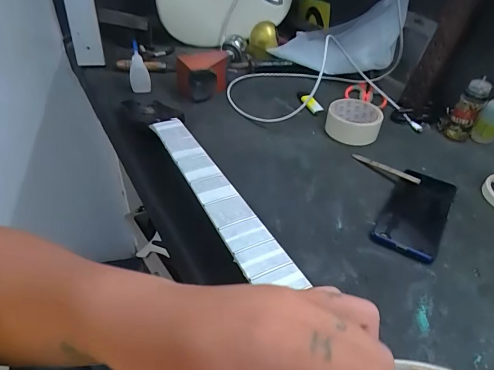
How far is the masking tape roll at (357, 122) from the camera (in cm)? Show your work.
Edge pixels: (325, 120), (383, 120)
True size ≈ 10.0 cm
Size in pixels = 383 - 325 = 58 px
Focal length ≈ 360 px
Depth = focal length · true size / size in pixels = 360 · 10.0 / 58 = 62.1 cm
